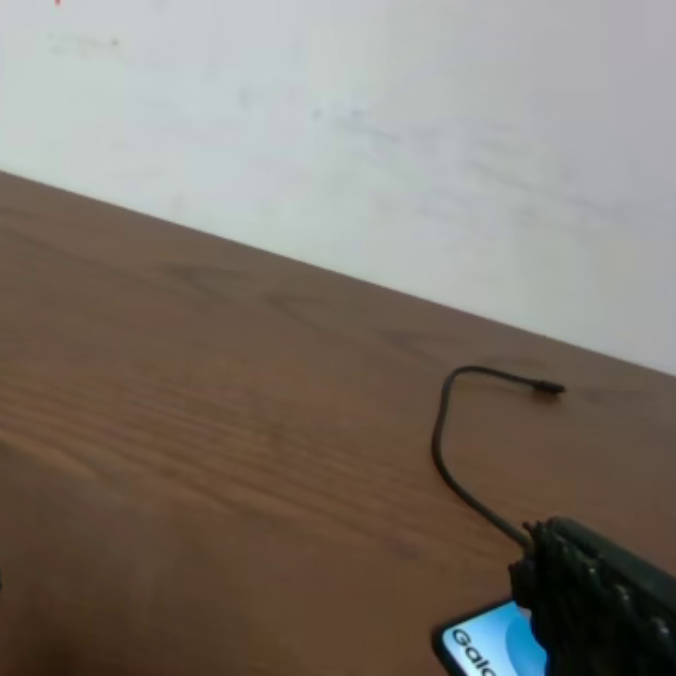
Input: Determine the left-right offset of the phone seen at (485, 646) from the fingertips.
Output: 11.2 centimetres right to line up with the phone seen at (485, 646).
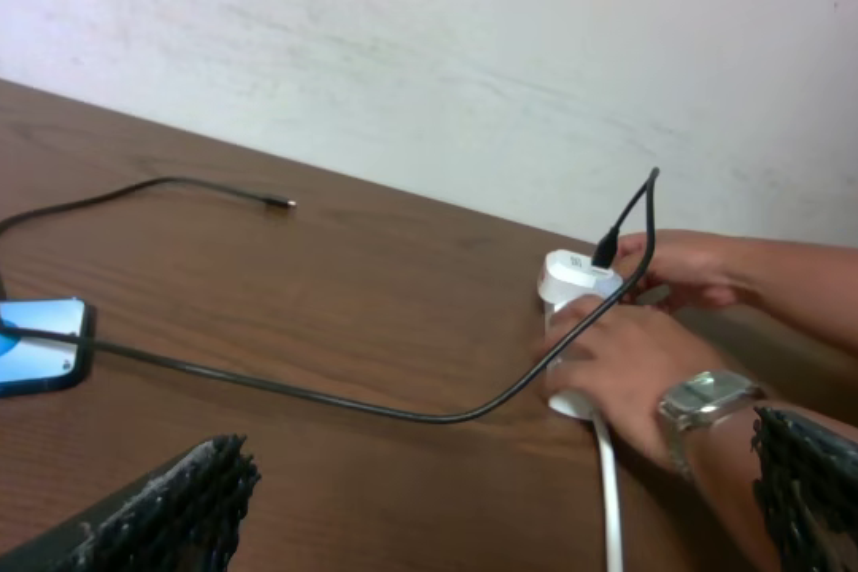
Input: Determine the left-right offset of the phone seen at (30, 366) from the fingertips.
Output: 23.6 centimetres left to line up with the phone seen at (30, 366).
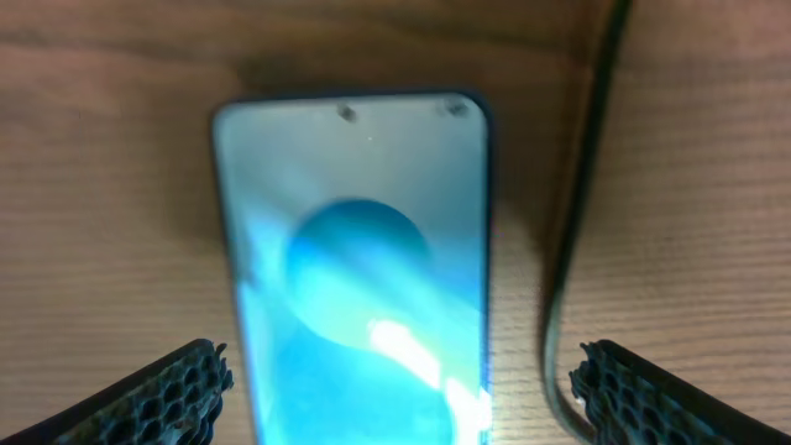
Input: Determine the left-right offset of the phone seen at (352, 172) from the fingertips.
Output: 1.2 centimetres left to line up with the phone seen at (352, 172).
